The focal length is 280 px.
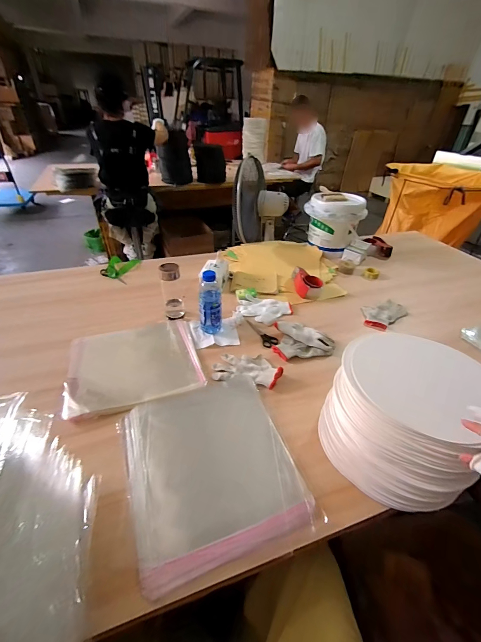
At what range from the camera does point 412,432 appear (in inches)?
16.67

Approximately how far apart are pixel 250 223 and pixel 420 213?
4.606ft

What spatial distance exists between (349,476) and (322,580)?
17.6cm

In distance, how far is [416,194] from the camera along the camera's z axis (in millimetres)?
1995

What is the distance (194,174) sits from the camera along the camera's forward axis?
240.7 centimetres

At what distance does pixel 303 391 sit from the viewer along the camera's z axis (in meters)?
0.740

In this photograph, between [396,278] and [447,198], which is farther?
[447,198]

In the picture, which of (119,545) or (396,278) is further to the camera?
(396,278)

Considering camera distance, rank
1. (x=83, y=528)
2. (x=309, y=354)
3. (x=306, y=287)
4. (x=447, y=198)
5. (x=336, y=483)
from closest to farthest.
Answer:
(x=83, y=528) < (x=336, y=483) < (x=309, y=354) < (x=306, y=287) < (x=447, y=198)

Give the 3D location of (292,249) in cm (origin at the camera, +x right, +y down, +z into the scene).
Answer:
(25.6, -35.1, 139.8)

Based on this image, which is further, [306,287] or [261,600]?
[306,287]

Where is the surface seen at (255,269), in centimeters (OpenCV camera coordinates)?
(6.5, -21.7, 120.2)

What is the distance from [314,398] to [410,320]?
0.525 meters

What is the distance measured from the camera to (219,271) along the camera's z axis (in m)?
1.124

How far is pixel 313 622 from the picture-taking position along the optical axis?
0.463 m

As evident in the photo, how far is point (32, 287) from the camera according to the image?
102.1 centimetres

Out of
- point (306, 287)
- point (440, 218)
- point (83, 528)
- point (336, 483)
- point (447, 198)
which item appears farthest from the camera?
point (440, 218)

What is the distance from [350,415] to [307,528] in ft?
0.679

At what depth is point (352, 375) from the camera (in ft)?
1.680

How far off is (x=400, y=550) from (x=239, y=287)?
1.055m

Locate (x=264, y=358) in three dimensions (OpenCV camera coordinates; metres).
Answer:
(0.069, 0.109, 0.819)

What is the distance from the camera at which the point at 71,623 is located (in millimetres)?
376

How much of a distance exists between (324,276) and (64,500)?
1.084m
